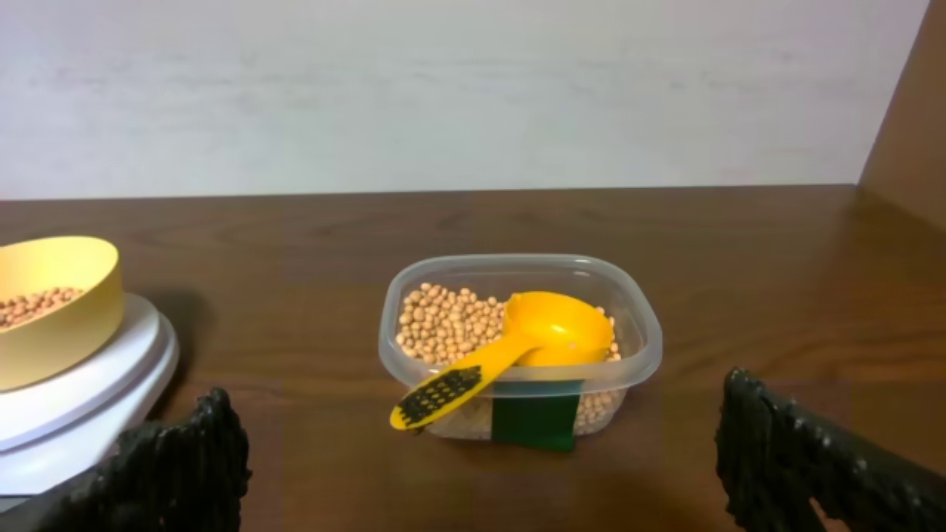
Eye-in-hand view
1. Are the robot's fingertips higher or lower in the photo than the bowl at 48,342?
Lower
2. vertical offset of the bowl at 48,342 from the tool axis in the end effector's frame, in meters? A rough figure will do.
Down 0.08 meters
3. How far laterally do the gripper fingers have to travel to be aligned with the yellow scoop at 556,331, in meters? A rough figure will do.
Right 0.05 meters
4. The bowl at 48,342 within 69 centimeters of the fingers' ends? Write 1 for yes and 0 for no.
1
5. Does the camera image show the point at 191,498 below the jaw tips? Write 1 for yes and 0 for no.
1
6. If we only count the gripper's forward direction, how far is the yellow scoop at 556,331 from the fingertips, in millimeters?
158 millimeters
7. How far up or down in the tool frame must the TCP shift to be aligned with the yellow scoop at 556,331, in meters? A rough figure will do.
Down 0.08 meters
